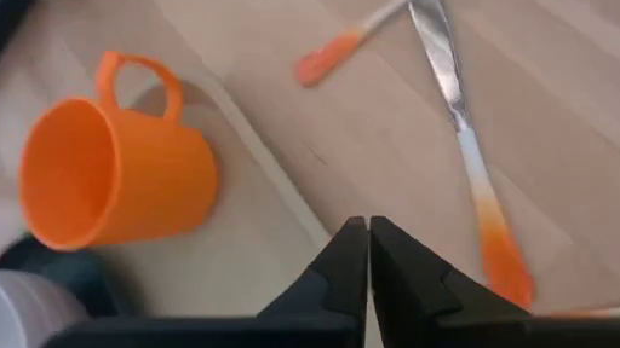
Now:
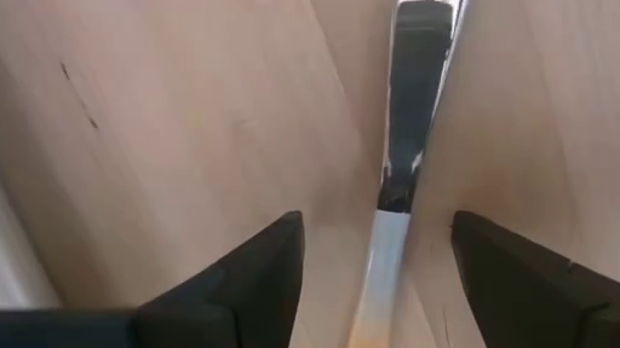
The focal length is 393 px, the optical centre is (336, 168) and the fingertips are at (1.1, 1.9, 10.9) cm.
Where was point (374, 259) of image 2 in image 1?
[466, 154]
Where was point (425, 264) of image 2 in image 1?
[489, 147]
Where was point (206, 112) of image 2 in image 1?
[370, 134]
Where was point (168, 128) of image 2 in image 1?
[356, 148]
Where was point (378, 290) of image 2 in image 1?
[475, 170]
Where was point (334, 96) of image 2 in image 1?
[420, 102]
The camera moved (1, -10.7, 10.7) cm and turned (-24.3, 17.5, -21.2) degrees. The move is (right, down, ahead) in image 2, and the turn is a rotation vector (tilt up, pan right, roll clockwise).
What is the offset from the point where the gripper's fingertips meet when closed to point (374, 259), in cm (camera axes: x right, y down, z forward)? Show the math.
Same point in image 1: (466, 154)
Lens distortion: small
Without the rotation = (466, 154) rotated by (24.3, -17.5, 21.2) degrees = (376, 12)
Parallax in y = 12 − 259 = -247 px
Pixels from centre = 12 − 168 = -156 px
Depth = (focal length × move down − pixels from centre × move ahead) ÷ parallax = (393 × (-10.7) − (-156) × 10.7) ÷ (-247) = (-4205.1 − (-1669.2)) ÷ (-247) = -2535.9 ÷ (-247) = 10.3 cm
Right of the camera = (x − centre x) × depth ÷ focal length = (374 − 336) × 10.3 ÷ 393 = 1.0 cm
Down from the camera = (y − centre y) × depth ÷ focal length = (259 − 168) × 10.3 ÷ 393 = 2.4 cm
From the fingertips = (right, down, depth) − fingertips = (1.0, 2.4, 10.3) − (1.1, 1.9, 10.9) = (-0.1, 0.5, -0.6) cm
Between the fingers? yes
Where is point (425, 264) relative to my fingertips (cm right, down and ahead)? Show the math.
Same point in image 1: (489, 147)
Lens distortion: small
Without the rotation = (489, 147) rotated by (24.3, -17.5, 21.2) degrees = (399, 15)
Parallax in y = 15 − 264 = -249 px
Pixels from centre = 15 − 168 = -153 px
Depth = (focal length × move down − pixels from centre × move ahead) ÷ parallax = (393 × (-10.7) − (-153) × 10.7) ÷ (-249) = (-4205.1 − (-1637.1)) ÷ (-249) = -2568 ÷ (-249) = 10.3 cm
Right of the camera = (x − centre x) × depth ÷ focal length = (425 − 336) × 10.3 ÷ 393 = 2.3 cm
Down from the camera = (y − centre y) × depth ÷ focal length = (264 − 168) × 10.3 ÷ 393 = 2.5 cm
From the fingertips = (right, down, depth) − fingertips = (2.3, 2.5, 10.3) − (1.1, 1.9, 10.9) = (1.2, 0.6, -0.6) cm
Between the fingers? yes
